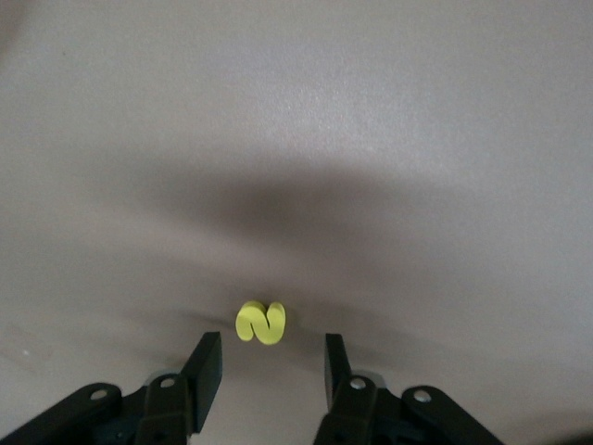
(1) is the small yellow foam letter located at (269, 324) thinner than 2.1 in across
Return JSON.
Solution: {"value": true}
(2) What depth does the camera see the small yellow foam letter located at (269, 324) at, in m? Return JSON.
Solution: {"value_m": 0.178}
